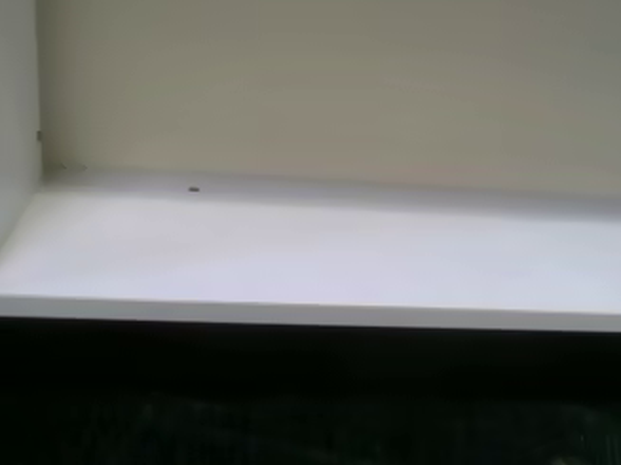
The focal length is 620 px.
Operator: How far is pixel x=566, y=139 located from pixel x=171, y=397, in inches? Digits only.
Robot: 14.9
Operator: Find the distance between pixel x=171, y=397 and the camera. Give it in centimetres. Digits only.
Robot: 37.9
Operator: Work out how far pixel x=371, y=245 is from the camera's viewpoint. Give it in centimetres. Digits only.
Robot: 40.2
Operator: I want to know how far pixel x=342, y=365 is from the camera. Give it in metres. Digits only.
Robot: 0.438
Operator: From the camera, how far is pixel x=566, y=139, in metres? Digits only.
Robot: 0.533
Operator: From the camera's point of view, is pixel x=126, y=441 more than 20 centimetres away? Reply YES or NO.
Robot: YES.
